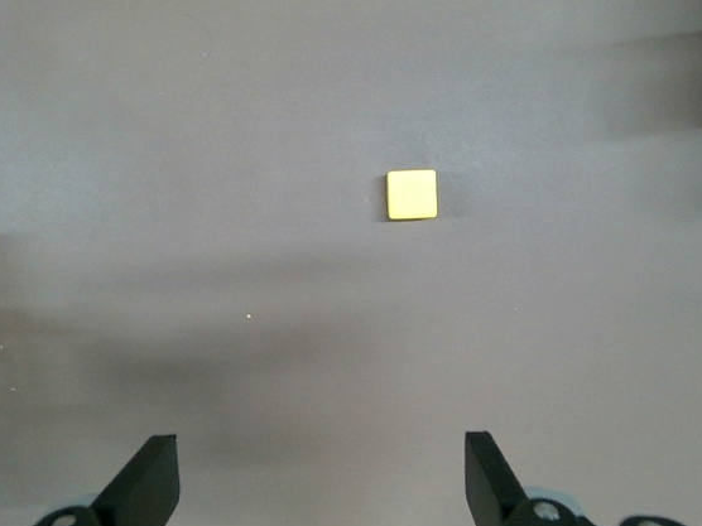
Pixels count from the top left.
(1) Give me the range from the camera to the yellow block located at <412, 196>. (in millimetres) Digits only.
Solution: 503
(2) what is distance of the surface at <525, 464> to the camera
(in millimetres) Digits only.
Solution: 587
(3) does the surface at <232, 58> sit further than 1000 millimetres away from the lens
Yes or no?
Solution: no
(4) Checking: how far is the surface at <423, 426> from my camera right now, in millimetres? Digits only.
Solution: 588
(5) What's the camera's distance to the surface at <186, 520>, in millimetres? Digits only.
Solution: 618
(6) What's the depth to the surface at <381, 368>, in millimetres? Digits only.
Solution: 581
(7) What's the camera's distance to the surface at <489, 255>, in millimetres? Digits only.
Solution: 556
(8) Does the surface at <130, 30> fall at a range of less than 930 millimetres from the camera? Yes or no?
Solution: yes
